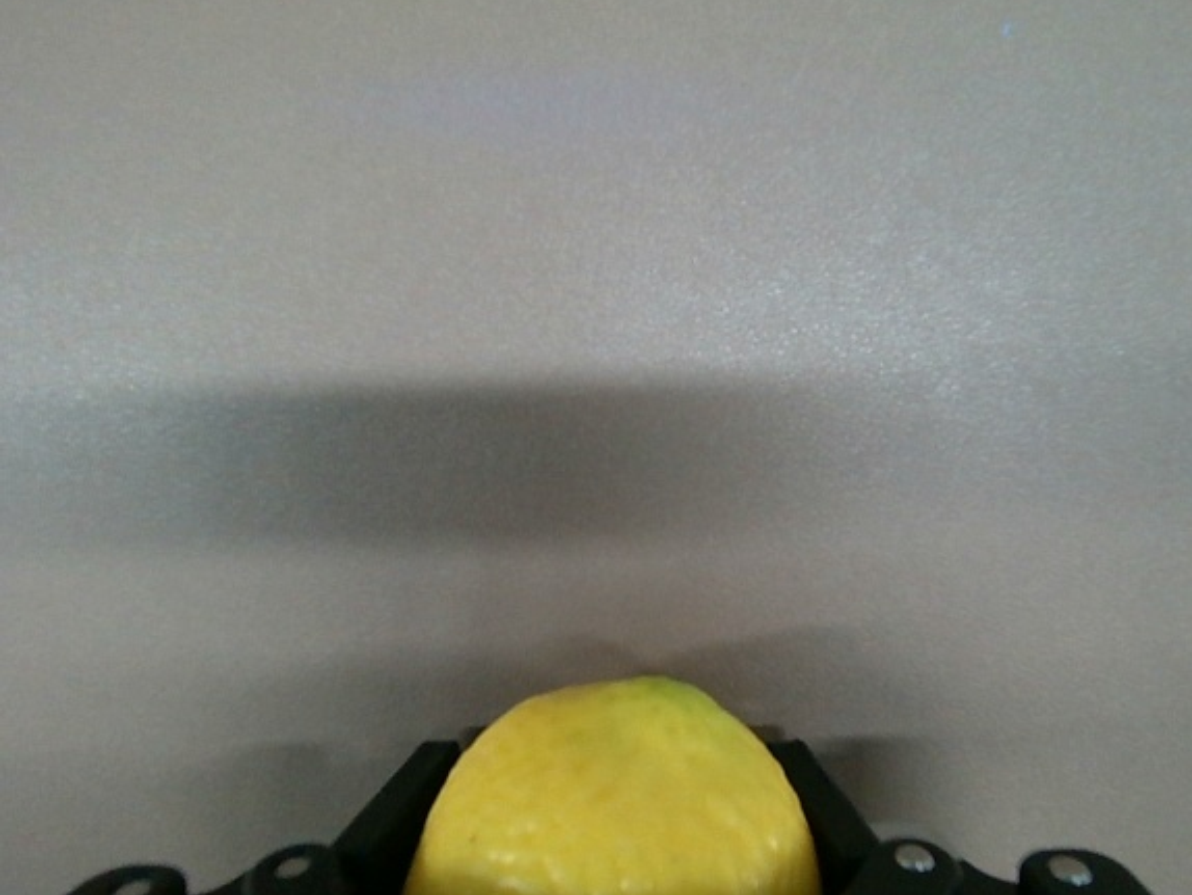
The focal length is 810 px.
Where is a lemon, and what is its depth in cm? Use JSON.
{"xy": [619, 827], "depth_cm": 10.4}
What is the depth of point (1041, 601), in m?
0.147
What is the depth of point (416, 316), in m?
0.144
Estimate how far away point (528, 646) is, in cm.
15.0
